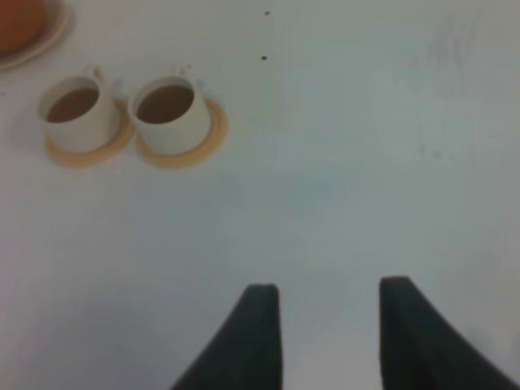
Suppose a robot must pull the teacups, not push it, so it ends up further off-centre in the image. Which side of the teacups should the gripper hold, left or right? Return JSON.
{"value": "left"}
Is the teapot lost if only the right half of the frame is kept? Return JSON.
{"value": "yes"}
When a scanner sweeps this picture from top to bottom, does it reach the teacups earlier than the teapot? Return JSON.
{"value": "no"}
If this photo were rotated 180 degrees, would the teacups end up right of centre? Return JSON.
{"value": "yes"}
